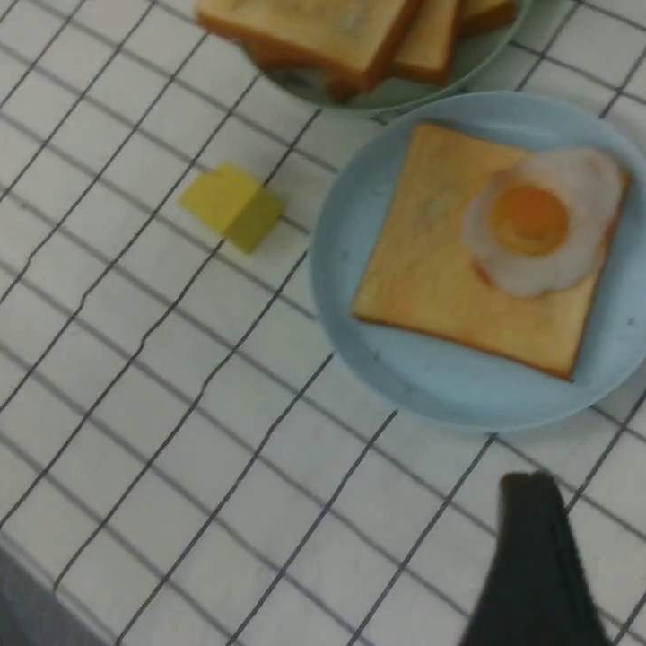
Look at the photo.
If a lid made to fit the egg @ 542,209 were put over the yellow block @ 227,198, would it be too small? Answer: no
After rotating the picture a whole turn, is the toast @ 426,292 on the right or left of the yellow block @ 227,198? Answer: right
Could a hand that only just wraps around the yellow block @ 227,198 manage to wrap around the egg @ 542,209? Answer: no
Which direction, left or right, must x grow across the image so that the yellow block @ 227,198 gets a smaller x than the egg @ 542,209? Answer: right
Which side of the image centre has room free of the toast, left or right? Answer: left
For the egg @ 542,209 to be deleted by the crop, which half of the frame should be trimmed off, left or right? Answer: right
